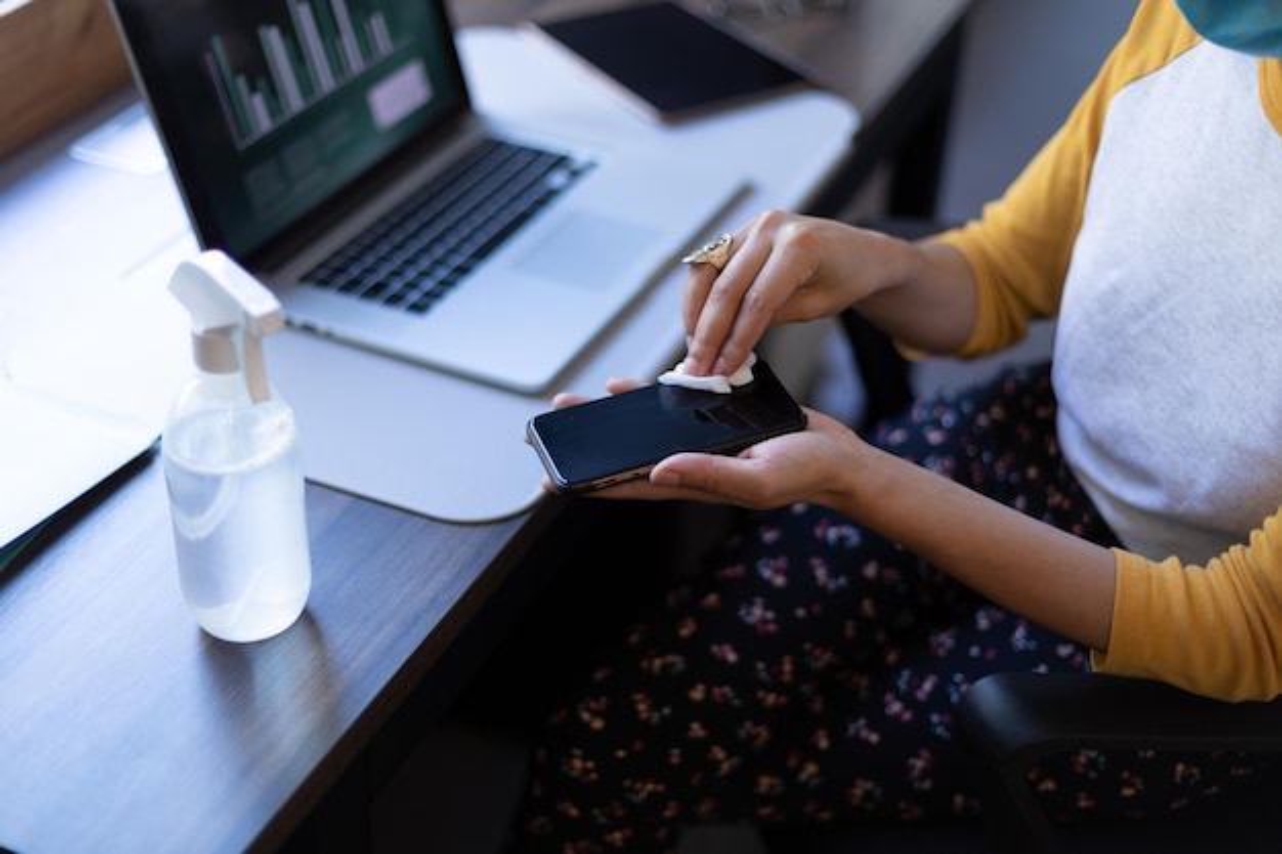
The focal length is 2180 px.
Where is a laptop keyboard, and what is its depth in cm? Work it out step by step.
Location: (447, 226)
Edge pixels: (338, 291), (566, 156)
Apparent size = √((566 − 338)² + (291 − 156)²) = 265 px
Real size ≈ 16.9 cm
Distance = focal length × real size / apparent size = 2180 × 16.9 / 265 = 139.0 cm
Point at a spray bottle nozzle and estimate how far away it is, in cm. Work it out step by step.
Location: (228, 316)
Edge pixels: (199, 254), (267, 398)
Apparent size = √((267 − 199)² + (398 − 254)²) = 159 px
Real size ≈ 7.3 cm
Distance = focal length × real size / apparent size = 2180 × 7.3 / 159 = 100.1 cm
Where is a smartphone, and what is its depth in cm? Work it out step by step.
Location: (658, 429)
Edge pixels: (537, 451), (795, 402)
Apparent size = √((795 − 537)² + (451 − 402)²) = 263 px
Real size ≈ 13.9 cm
Distance = focal length × real size / apparent size = 2180 × 13.9 / 263 = 115.2 cm
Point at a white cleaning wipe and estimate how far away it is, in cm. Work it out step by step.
Location: (709, 381)
Edge pixels: (660, 381), (750, 375)
Apparent size = √((750 − 660)² + (381 − 375)²) = 90 px
Real size ≈ 4.9 cm
Distance = focal length × real size / apparent size = 2180 × 4.9 / 90 = 118.7 cm
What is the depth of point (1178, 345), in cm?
121.9
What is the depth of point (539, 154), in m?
1.484
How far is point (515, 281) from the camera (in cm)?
134.9
